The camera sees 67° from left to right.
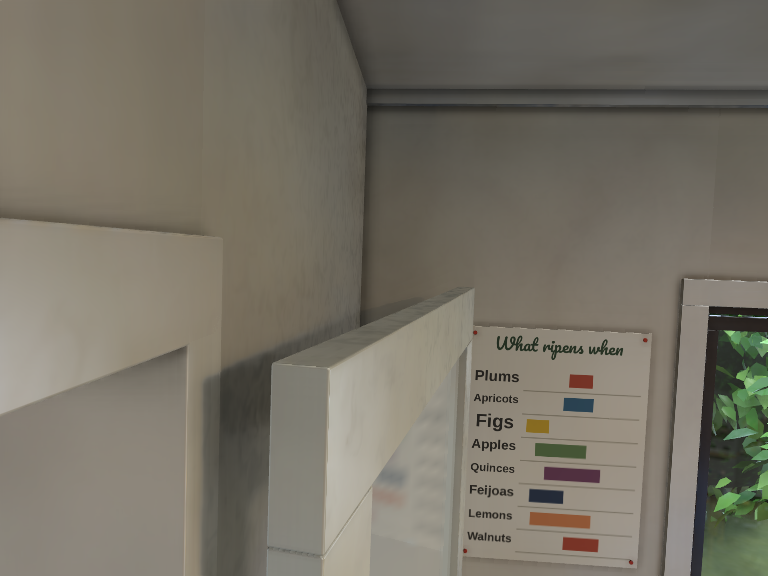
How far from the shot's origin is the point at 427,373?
66.3 centimetres

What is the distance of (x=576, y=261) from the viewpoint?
1342 millimetres

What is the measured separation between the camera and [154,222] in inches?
12.30

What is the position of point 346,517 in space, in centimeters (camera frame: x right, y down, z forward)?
(-2.4, 14.8, 37.1)

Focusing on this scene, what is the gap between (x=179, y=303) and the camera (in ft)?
1.050

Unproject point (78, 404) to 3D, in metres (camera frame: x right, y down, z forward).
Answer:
(-0.181, 0.069, 0.342)

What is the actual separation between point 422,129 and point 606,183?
0.442 metres

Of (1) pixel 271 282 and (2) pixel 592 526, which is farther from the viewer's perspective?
(2) pixel 592 526

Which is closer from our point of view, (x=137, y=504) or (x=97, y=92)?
(x=97, y=92)

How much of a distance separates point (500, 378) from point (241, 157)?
1037mm

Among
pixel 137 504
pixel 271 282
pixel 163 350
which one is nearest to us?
pixel 163 350

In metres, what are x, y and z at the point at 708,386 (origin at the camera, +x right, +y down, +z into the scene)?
(0.783, 0.238, 1.391)

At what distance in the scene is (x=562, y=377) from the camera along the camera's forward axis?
53.22 inches

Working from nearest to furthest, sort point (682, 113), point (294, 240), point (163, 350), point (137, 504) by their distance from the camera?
point (163, 350)
point (137, 504)
point (294, 240)
point (682, 113)

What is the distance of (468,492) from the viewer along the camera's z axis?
1.383m

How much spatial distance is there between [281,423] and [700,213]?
4.205 feet

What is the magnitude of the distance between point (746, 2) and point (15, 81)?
3.231ft

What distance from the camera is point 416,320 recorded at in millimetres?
580

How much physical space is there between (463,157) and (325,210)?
1.969ft

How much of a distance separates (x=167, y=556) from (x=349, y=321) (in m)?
0.846

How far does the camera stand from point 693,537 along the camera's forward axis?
138.0cm

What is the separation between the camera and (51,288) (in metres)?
0.209

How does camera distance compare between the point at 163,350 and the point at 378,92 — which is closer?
the point at 163,350
